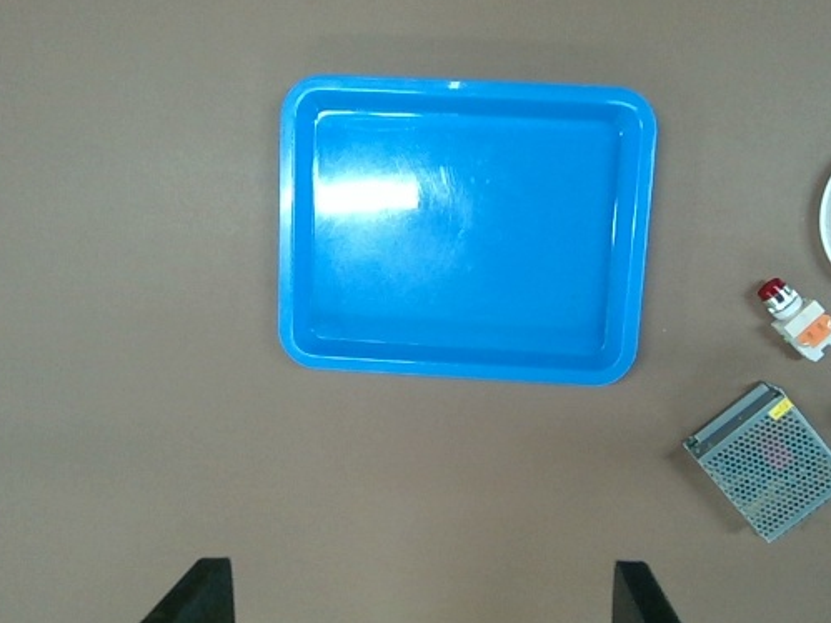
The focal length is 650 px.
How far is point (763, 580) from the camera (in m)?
0.65
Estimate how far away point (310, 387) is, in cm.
64.1
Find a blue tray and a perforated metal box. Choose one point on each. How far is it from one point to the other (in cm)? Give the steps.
Blue tray: at (463, 220), depth ≈ 60.9 cm
Perforated metal box: at (760, 450), depth ≈ 59.5 cm
Difference in the image plane ≈ 34.9 cm
Depth difference = 60.9 - 59.5 = 1.4 cm
Distance = √(difference in the image plane² + depth difference²) = √(34.9² + 1.4²) = 34.9 cm
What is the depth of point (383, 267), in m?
0.62
